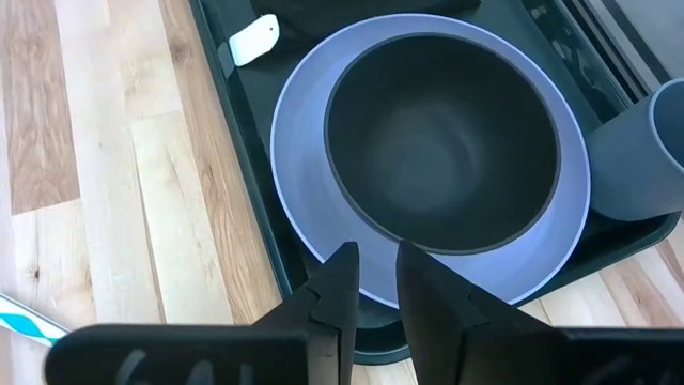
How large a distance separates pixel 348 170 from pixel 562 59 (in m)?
0.28

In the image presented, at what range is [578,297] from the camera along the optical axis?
0.907 ft

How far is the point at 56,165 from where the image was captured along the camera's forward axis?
0.881 feet

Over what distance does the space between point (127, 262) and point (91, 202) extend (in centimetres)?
5.7

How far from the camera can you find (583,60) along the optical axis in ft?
1.12

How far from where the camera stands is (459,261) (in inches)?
10.32

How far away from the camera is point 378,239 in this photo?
0.27 metres

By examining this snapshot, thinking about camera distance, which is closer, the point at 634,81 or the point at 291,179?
the point at 291,179

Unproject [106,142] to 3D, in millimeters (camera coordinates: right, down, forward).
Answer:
(-193, -42, 279)

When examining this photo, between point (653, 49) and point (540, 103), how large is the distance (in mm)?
252

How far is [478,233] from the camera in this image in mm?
218

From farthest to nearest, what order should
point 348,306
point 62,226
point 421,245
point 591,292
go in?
1. point 591,292
2. point 62,226
3. point 421,245
4. point 348,306

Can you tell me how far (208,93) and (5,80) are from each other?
0.539ft

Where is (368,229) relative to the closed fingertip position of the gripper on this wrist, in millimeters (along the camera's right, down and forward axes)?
(8, 8, 160)

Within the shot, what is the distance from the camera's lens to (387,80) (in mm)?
246

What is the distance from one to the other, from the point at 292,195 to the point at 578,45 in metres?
0.33

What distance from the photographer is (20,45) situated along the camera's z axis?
0.30m

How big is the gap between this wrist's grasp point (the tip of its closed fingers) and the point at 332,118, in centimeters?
12.7

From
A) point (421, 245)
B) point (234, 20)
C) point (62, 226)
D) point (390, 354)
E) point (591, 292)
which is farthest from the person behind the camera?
point (234, 20)

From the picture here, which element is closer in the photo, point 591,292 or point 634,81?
point 591,292

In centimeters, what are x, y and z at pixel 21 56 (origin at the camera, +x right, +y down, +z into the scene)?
(-27.7, -11.9, 29.6)

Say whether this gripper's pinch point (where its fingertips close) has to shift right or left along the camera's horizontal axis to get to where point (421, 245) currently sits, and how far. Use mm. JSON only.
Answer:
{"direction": "right", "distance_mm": 35}

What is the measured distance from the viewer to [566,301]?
0.27 m

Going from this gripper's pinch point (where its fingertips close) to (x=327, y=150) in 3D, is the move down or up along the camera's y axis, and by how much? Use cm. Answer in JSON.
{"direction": "up", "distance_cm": 4.5}

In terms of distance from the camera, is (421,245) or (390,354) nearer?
(421,245)

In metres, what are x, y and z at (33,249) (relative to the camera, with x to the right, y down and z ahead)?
(-0.223, 0.040, 0.247)

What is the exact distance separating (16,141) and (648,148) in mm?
465
